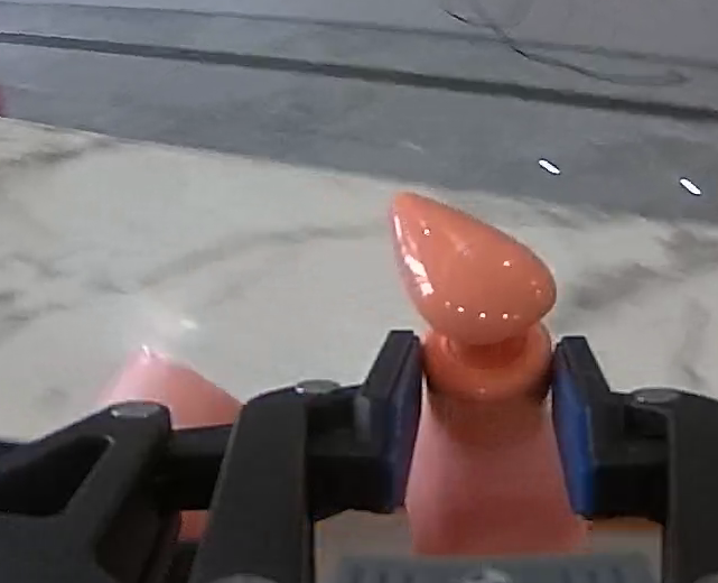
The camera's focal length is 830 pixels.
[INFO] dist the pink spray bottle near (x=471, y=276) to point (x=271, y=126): 1.47 meters.
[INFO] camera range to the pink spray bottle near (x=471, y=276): 0.14 meters.
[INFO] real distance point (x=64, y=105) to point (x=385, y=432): 1.79 meters.
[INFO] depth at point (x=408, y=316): 0.53 meters.
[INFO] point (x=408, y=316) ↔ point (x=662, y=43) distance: 1.31 meters.
